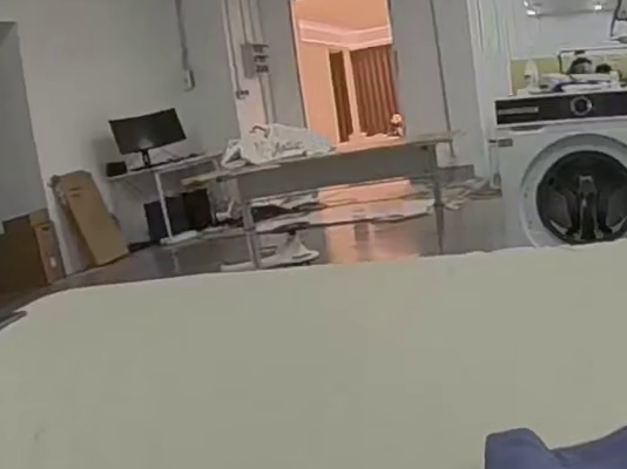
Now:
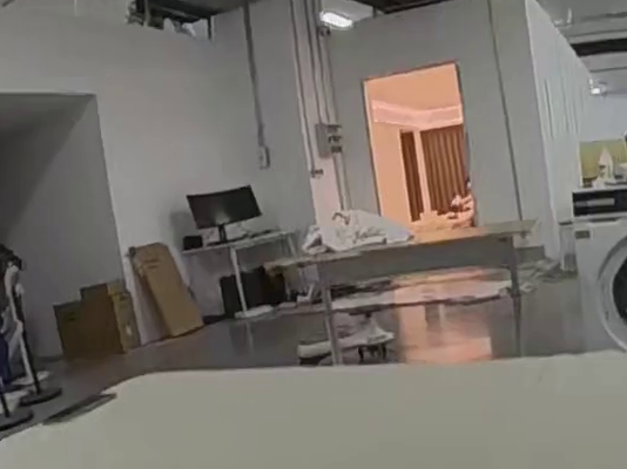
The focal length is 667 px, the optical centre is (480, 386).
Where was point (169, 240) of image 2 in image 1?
[92, 168]
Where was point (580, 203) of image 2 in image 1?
[503, 111]
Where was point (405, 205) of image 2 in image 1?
[333, 127]
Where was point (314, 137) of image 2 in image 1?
[239, 57]
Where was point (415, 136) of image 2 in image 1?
[343, 56]
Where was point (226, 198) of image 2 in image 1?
[149, 122]
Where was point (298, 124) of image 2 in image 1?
[223, 45]
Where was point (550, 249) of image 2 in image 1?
[479, 168]
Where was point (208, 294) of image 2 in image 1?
[133, 221]
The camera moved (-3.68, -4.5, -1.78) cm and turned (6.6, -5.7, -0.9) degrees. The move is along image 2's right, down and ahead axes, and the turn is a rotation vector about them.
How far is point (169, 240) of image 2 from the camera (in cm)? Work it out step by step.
Match in image 1: (92, 168)
Lens distortion: too large to triangulate
Depth ≈ 584.2 cm
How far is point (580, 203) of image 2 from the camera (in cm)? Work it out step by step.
Match in image 1: (503, 111)
Lens distortion: too large to triangulate
Depth ≈ 220.8 cm
